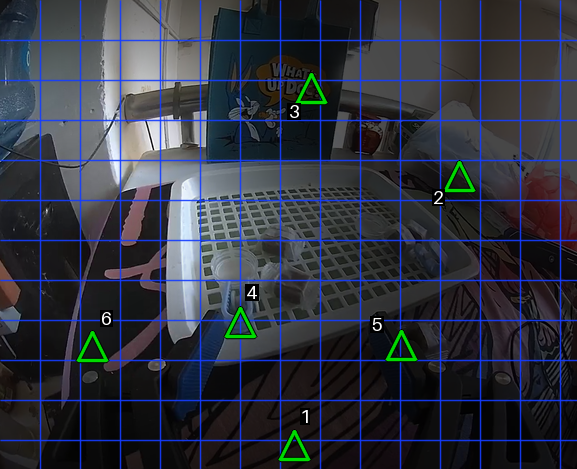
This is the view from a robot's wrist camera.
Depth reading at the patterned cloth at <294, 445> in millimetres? 118mm, roughly.
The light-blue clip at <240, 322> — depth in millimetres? About 162mm from the camera.
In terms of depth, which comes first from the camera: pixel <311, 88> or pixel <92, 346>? Looks like pixel <92, 346>.
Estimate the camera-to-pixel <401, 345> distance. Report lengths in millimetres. That's 80mm.
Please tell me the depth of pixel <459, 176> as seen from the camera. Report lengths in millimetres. 428mm or so.
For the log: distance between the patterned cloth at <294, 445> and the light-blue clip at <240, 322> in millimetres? The distance is about 93mm.
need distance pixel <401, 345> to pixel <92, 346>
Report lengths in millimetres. About 220mm apart.
